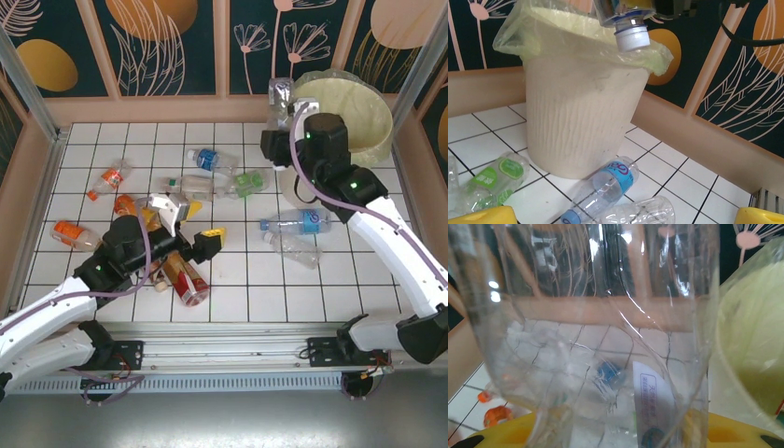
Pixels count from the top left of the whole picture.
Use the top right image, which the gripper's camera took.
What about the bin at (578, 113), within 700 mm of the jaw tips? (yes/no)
Yes
